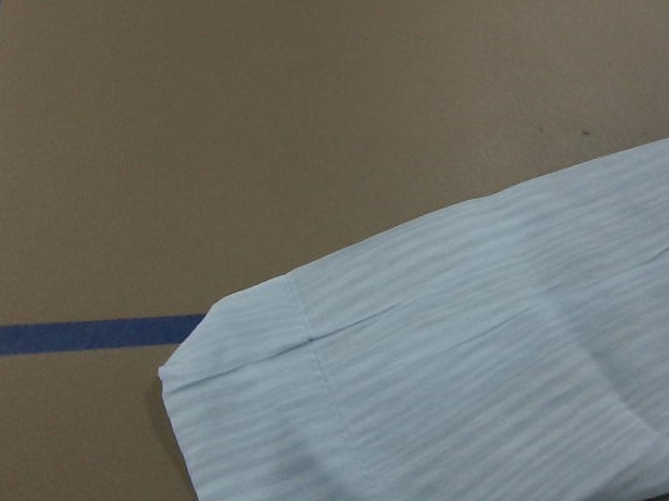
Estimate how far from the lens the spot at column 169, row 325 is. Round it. 19 centimeters
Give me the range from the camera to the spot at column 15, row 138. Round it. 22 centimeters
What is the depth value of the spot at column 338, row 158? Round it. 23 centimeters
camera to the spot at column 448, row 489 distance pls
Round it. 18 centimeters
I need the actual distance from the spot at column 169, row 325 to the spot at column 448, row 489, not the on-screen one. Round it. 10 centimeters
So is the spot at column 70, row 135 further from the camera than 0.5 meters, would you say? nope
